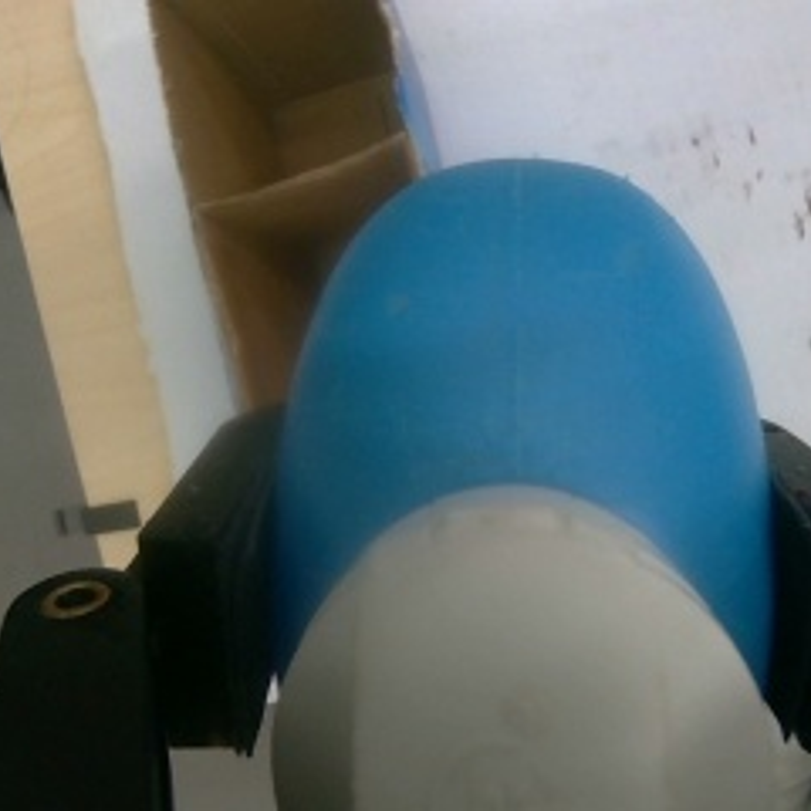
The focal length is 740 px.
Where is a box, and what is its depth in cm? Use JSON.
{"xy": [295, 109], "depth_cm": 46.0}
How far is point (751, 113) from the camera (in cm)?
42.7
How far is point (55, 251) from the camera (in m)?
0.524
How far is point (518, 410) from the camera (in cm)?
7.3
